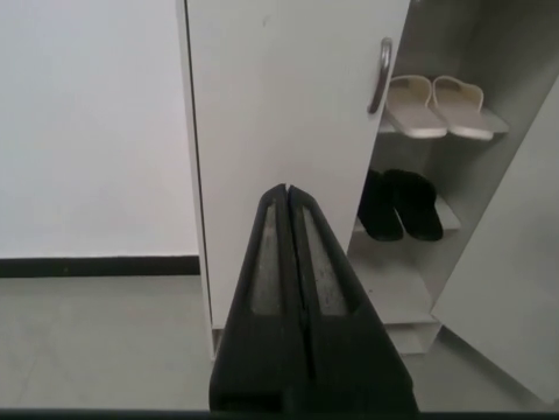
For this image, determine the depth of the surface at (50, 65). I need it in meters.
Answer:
0.577 m
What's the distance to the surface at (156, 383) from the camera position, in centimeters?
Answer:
70.6 cm
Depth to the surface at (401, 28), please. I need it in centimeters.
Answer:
37.6 cm
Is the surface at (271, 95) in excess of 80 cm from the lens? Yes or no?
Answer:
no
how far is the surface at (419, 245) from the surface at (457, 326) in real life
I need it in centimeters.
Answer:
16.9 cm
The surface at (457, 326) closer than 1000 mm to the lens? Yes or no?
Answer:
yes
